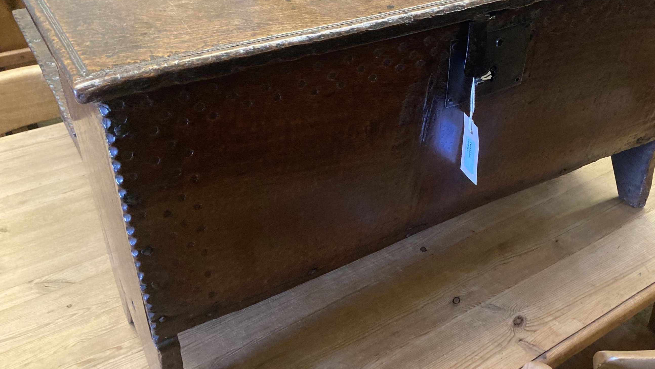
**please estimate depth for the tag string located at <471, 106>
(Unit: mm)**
1037 millimetres

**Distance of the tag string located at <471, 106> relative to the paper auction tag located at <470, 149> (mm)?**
67 millimetres

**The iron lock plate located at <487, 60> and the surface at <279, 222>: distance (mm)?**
325 millimetres

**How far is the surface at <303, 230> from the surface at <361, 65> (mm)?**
219 millimetres

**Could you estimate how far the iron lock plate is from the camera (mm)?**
1015 millimetres

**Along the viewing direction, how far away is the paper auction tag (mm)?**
1077 millimetres

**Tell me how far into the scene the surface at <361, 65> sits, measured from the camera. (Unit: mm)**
954 millimetres

